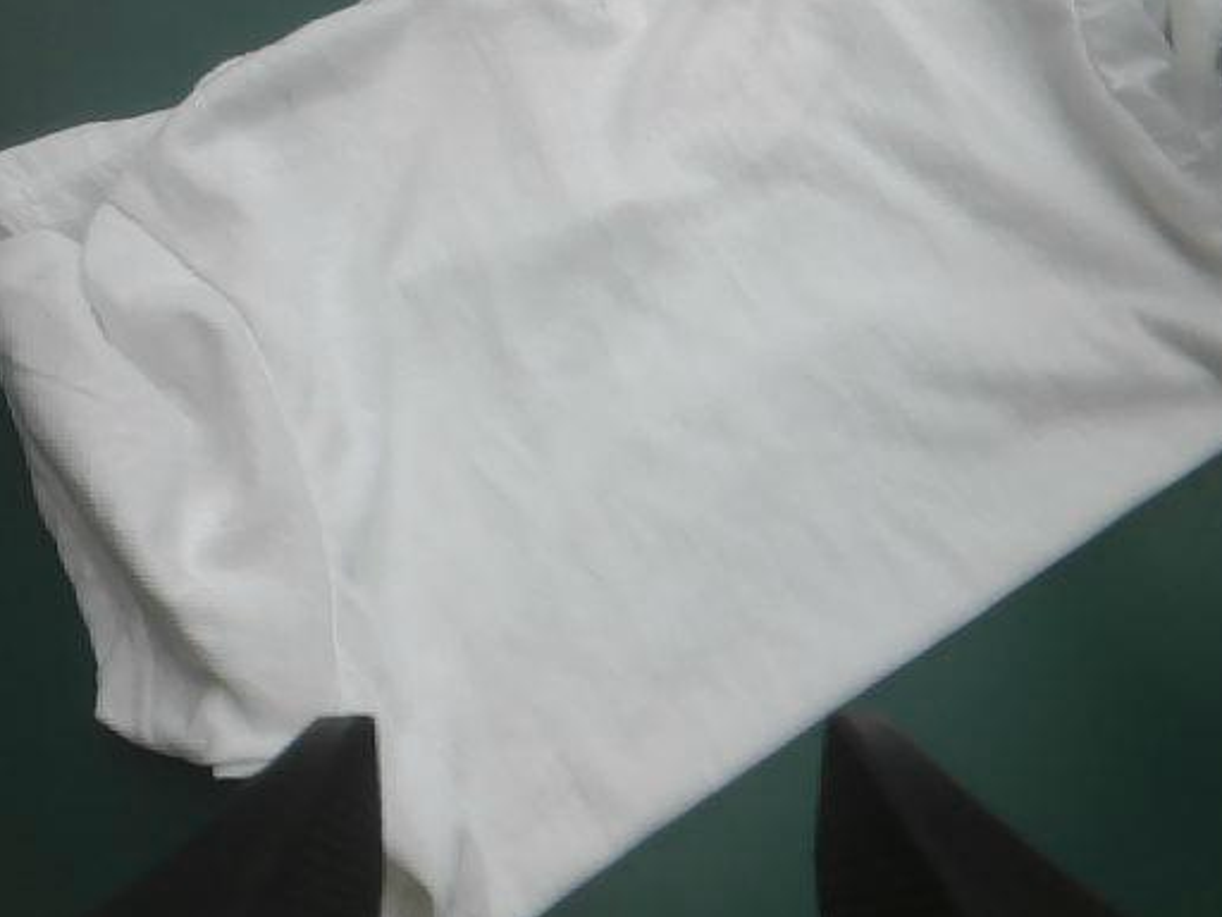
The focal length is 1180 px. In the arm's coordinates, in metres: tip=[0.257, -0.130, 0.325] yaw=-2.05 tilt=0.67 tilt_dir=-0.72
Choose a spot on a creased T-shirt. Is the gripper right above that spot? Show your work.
Creased T-shirt: at (557, 368)
Where the gripper would land: (466, 823)
Offset right in the picture ≈ 0.030 m
Offset up in the picture ≈ 0.144 m
Picture right, in the arm's axes = (cos(yaw), sin(yaw)) = (cos(-2.05), sin(-2.05)) = (-0.461, -0.887)
Picture up, in the arm's axes = (-sin(yaw), cos(yaw)) = (0.887, -0.461)
Move = offset right × picture right + offset up × picture up = 0.030 × (-0.461, -0.887) + 0.144 × (0.887, -0.461) = (0.114, -0.093) m
New position = tip + move = (0.257, -0.130) + (0.114, -0.093) = (0.371, -0.223) m
Distance to move = √(0.114² + (-0.093)²) = 0.147 m
Lined up (within 0.02 m)? 0.147 ≥ 0.02, so no
